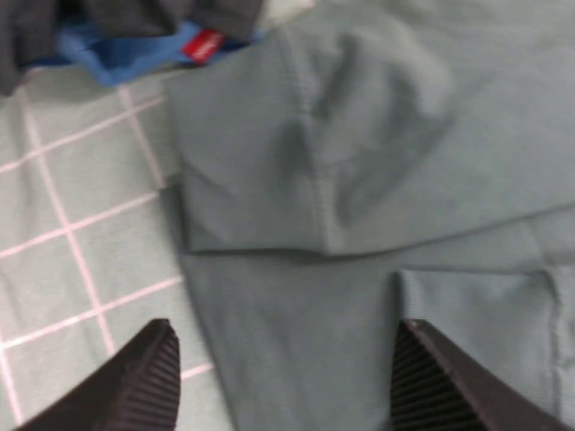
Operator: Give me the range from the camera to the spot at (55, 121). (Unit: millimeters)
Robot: ~257 millimeters
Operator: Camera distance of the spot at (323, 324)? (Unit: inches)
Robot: ~8.8 inches
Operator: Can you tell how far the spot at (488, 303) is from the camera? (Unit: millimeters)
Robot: ~220 millimeters
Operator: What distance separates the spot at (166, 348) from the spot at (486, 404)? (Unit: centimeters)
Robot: ~5.7 centimeters
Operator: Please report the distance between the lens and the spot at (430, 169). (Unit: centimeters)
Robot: ~23.0 centimeters
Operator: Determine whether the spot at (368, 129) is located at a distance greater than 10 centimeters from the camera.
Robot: yes
